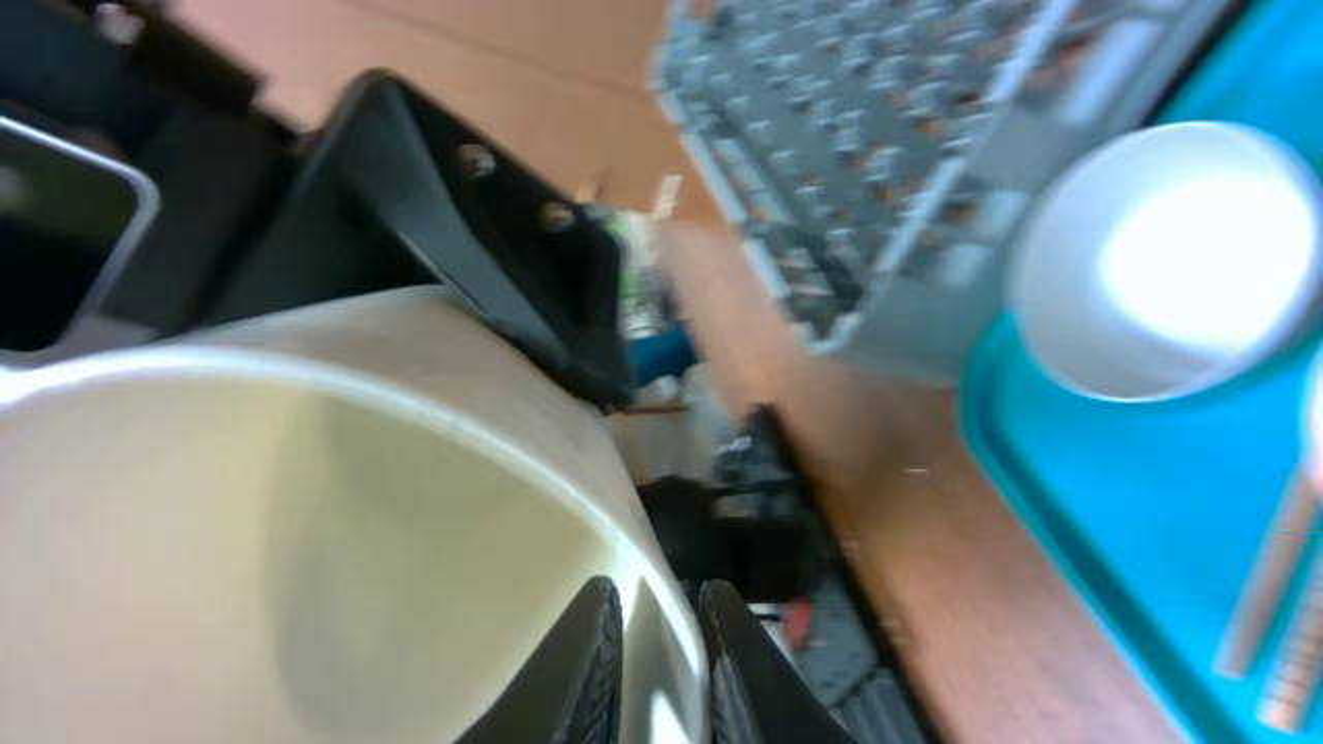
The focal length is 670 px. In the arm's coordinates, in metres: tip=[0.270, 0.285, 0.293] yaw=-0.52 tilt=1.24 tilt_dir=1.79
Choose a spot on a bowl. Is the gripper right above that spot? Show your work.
Bowl: pixel (1164, 261)
Where the gripper would land: right of the picture
Gap right in the picture ~ -0.048 m
Gap up in the picture ~ 0.156 m
Picture right, in the arm's axes = (cos(yaw), sin(yaw)) = (cos(-0.52), sin(-0.52)) = (0.868, -0.497)
Picture up, in the arm's axes = (-sin(yaw), cos(yaw)) = (0.497, 0.868)
Move = gap right * picture right + gap up * picture up = -0.048 * (0.868, -0.497) + 0.156 * (0.497, 0.868) = (0.036, 0.159) m
Target = tip + move = (0.270, 0.285) + (0.036, 0.159) = (0.306, 0.444) m
Length of the move = sqrt(0.036**2 + 0.159**2) = 0.163 m
Lined up (within 0.02 m)? 0.163 >= 0.02, so no
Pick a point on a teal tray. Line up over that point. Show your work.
Teal tray: pixel (1142, 484)
Where the gripper would land: right of the picture
Gap right in the picture ~ -0.085 m
Gap up in the picture ~ 0.058 m
Picture right, in the arm's axes = (cos(yaw), sin(yaw)) = (cos(-0.52), sin(-0.52)) = (0.868, -0.497)
Picture up, in the arm's axes = (-sin(yaw), cos(yaw)) = (0.497, 0.868)
Move = gap right * picture right + gap up * picture up = -0.085 * (0.868, -0.497) + 0.058 * (0.497, 0.868) = (-0.045, 0.093) m
Target = tip + move = (0.270, 0.285) + (-0.045, 0.093) = (0.225, 0.378) m
Length of the move = sqrt((-0.045)**2 + 0.093**2) = 0.103 m
Lined up already (within 0.02 m)? 0.103 >= 0.02, so no
